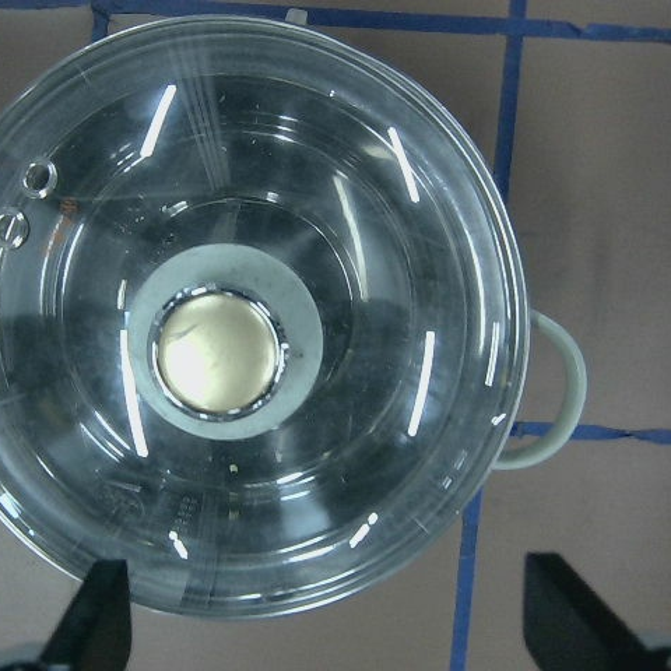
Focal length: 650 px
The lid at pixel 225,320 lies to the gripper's left.
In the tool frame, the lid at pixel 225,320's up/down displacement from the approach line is 58 mm up.
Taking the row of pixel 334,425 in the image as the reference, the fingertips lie below it.
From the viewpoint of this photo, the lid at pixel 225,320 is 200 mm away.
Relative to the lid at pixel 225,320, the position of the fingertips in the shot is lower.
